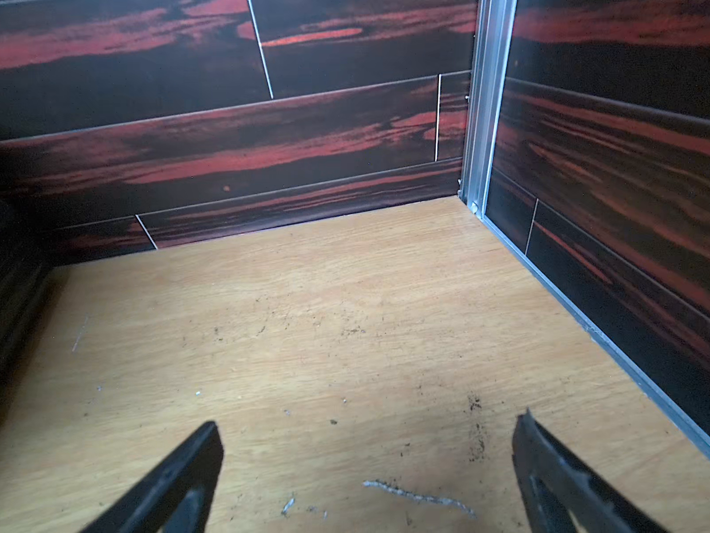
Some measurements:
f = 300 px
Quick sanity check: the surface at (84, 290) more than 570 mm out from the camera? No.
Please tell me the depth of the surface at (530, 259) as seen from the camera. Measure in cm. 40.2 cm.
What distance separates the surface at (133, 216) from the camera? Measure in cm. 42.8 cm.
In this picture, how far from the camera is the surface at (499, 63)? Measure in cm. 38.1 cm.
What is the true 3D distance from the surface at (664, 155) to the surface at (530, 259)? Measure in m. 0.191 m.
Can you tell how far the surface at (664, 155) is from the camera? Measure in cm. 22.4 cm.
